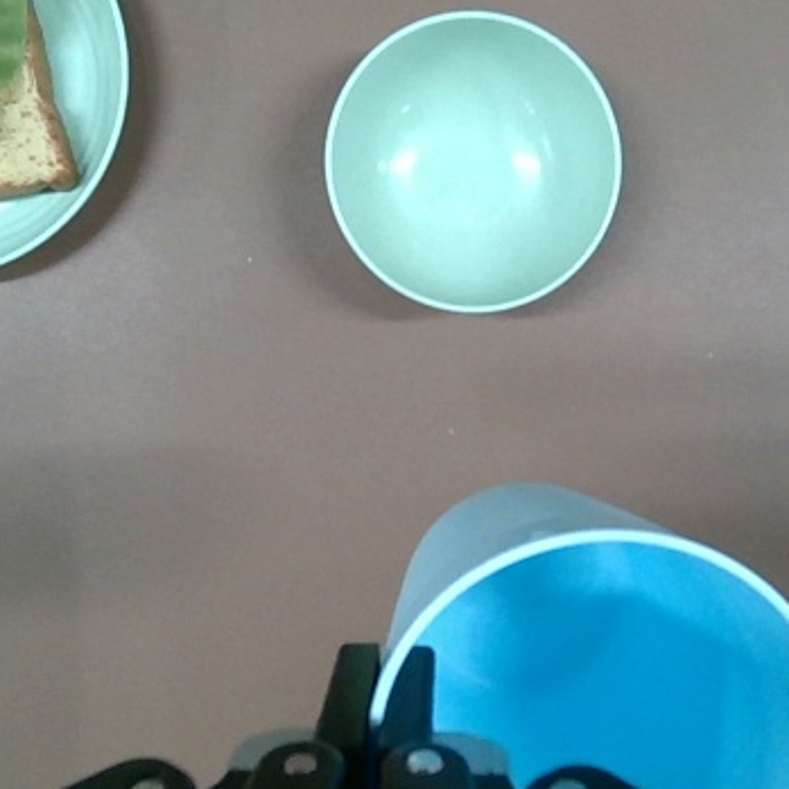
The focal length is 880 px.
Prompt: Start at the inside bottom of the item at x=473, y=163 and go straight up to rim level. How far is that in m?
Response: 0.04 m.

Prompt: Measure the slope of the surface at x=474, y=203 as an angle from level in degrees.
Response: 3°.

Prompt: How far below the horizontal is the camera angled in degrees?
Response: 85°.

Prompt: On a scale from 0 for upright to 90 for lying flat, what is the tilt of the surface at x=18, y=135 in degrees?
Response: 89°.

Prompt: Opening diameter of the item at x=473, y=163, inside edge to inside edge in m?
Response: 0.13 m.

